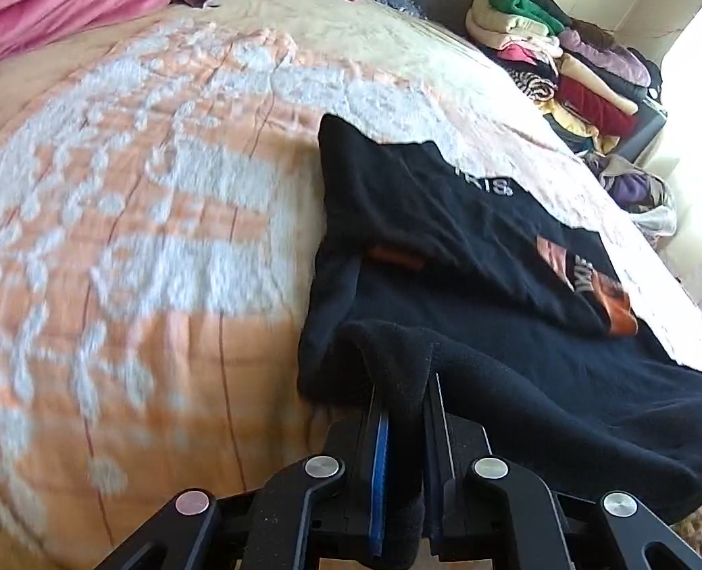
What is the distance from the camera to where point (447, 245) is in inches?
11.92

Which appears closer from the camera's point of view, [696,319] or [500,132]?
[696,319]

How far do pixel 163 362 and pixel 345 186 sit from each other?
194mm

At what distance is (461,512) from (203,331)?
0.170 m

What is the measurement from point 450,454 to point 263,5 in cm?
101.3

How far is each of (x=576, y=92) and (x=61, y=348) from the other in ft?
6.661

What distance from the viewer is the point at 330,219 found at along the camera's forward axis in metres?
0.300

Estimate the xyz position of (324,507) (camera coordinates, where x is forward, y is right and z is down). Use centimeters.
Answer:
(6.8, -0.6, 4.0)

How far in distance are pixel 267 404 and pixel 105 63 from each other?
0.422 meters

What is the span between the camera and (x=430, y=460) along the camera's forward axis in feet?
0.258

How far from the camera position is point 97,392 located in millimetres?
161

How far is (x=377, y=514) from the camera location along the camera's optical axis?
0.215ft

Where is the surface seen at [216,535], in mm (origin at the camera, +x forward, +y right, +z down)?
(62, -25, 44)

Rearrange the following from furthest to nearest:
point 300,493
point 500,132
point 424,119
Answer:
point 500,132 → point 424,119 → point 300,493

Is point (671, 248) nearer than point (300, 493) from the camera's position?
No

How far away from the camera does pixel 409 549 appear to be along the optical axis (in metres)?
0.101

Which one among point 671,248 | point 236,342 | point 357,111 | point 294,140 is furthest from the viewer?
point 671,248

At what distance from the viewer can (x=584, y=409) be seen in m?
0.266

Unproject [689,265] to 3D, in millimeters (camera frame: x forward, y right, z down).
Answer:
(1345, 1432, -87)

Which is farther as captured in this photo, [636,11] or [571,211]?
[636,11]

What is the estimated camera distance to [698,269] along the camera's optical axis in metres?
1.277

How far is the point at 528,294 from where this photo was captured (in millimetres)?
320

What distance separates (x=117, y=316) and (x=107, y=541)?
10.8cm
